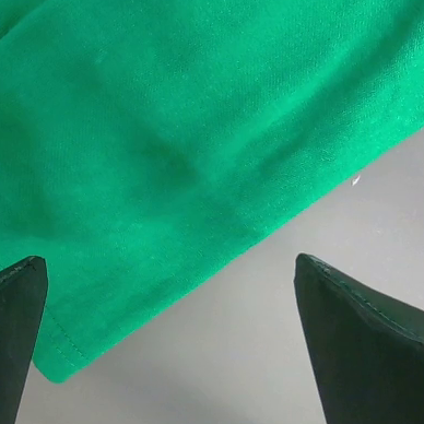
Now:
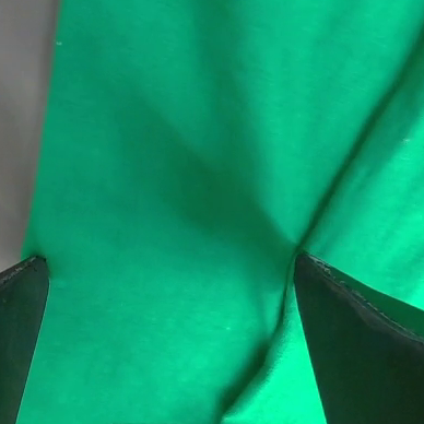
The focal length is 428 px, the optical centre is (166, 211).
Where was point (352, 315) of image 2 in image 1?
on the gripper
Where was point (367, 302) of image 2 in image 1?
on the gripper
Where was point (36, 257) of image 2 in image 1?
on the gripper
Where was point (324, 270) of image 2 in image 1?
on the gripper
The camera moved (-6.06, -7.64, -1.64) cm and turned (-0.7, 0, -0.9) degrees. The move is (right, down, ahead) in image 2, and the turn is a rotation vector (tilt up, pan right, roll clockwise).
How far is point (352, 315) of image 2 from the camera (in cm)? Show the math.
Same point in image 1: it moves with the camera, so can't triangulate
Estimated depth ≈ 10.0 cm
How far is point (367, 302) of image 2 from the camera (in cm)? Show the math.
Same point in image 1: it moves with the camera, so can't triangulate
Estimated depth ≈ 9.8 cm
